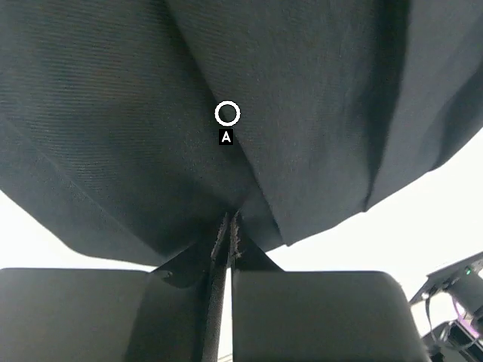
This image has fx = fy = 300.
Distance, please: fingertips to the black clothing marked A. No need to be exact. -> approximately 6 cm
